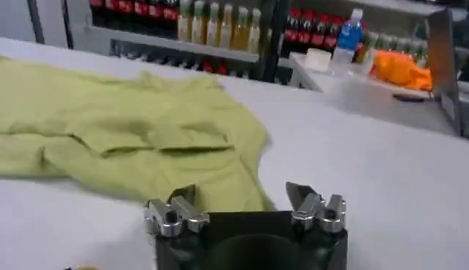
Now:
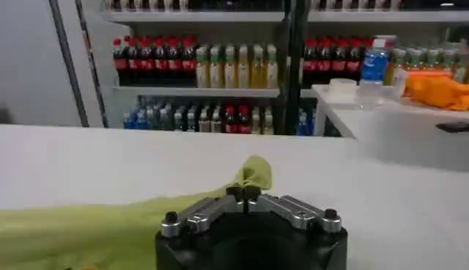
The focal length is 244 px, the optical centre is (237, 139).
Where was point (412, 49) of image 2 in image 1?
[384, 35]
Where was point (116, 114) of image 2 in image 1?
hidden
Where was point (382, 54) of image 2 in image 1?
[358, 26]
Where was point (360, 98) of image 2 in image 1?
[333, 67]
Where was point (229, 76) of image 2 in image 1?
[211, 33]
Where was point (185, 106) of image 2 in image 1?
[161, 59]
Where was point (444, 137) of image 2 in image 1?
[397, 103]
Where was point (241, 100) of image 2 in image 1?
[220, 61]
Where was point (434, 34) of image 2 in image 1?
[404, 29]
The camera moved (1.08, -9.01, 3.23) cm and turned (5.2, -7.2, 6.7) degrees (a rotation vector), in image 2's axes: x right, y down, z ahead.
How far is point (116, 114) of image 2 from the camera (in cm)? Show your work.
Match in image 1: hidden, so can't triangulate
Depth ≈ 184.7 cm
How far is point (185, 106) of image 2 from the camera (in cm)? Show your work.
Match in image 1: (161, 59)
Lens distortion: small
Corrected for the turn = (161, 59) rotated by (-5.2, 7.2, -6.7) degrees = (188, 92)
Shift in y = 92 − 106 = -14 px
Pixels from centre = 92 − 139 = -47 px
Depth = (focal length × move down − pixels from centre × move ahead) ÷ shift = (244 × (-9.01) − (-47) × 3.23) ÷ (-14) = (-2198.44 − (-151.81)) ÷ (-14) = -2046.63 ÷ (-14) = 146.2 cm
